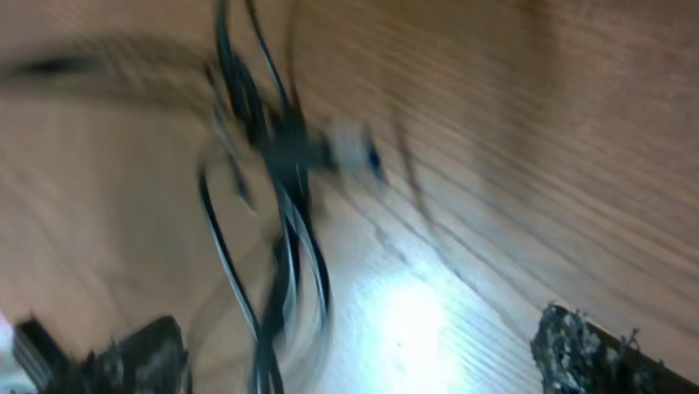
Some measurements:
When the spot at pixel (118, 258) and the spot at pixel (130, 366) are compared by distance to the camera, the closer is the spot at pixel (130, 366).
The 3D distance between the spot at pixel (643, 116) and the spot at pixel (378, 256) comes to 17cm.
Looking at the spot at pixel (350, 363) and the spot at pixel (643, 116), what sits nearer the lens is the spot at pixel (643, 116).
Relative to the camera, the spot at pixel (610, 156) sits at a depth of 21cm.
